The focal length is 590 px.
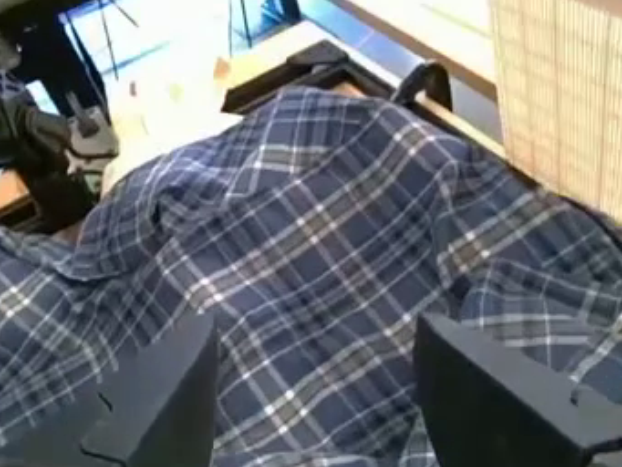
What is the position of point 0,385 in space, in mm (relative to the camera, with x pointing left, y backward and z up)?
(265, -483, -130)

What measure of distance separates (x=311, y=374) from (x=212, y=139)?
25.3 centimetres

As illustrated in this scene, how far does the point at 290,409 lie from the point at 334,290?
0.097 m

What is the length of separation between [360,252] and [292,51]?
437 millimetres

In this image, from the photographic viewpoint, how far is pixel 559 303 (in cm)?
41.1

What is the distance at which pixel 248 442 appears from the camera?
1.276 feet

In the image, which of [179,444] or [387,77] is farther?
[387,77]

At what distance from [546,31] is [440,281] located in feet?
0.603

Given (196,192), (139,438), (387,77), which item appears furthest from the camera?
(387,77)

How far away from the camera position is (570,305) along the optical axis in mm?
411

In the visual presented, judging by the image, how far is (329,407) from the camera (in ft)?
1.304

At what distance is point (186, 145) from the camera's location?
0.549 m

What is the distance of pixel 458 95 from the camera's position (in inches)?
27.80

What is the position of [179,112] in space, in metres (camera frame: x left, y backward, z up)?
(0.146, -0.645, 0.134)

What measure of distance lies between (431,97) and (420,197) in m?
0.244

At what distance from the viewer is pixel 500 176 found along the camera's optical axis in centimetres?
45.6

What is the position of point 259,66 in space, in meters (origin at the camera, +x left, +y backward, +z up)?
(0.070, -0.797, 0.225)

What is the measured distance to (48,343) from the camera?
492mm

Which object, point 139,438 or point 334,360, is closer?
point 139,438

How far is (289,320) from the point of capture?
43.4cm

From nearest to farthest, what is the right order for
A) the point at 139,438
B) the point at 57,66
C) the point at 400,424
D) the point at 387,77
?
1. the point at 139,438
2. the point at 400,424
3. the point at 387,77
4. the point at 57,66

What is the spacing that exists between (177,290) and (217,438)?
119 millimetres

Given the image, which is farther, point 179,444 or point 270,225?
point 270,225
